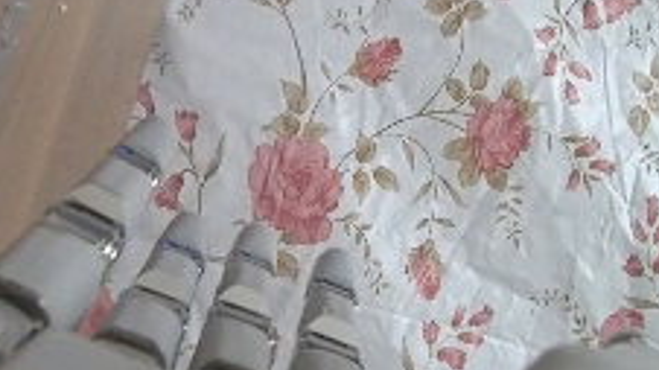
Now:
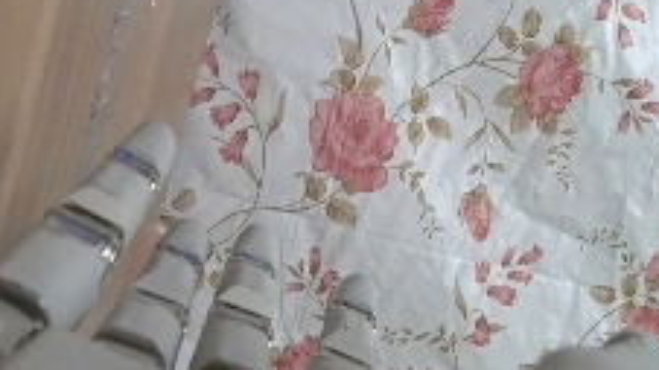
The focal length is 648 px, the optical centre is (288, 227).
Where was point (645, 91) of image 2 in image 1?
[593, 149]
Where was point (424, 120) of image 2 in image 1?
[370, 170]
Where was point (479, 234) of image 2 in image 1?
[428, 292]
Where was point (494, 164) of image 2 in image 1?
[442, 219]
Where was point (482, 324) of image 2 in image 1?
out of view
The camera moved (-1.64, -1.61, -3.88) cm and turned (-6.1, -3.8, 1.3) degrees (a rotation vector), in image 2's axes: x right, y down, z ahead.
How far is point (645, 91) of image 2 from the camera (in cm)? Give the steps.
Same point in image 1: (593, 149)
Lens distortion: small, but non-square pixels can throw off triangulation
Depth by eye ≈ 57.2 cm
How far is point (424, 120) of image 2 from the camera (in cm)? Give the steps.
Same point in image 1: (370, 170)
Lens distortion: small, but non-square pixels can throw off triangulation
Depth by eye ≈ 57.1 cm
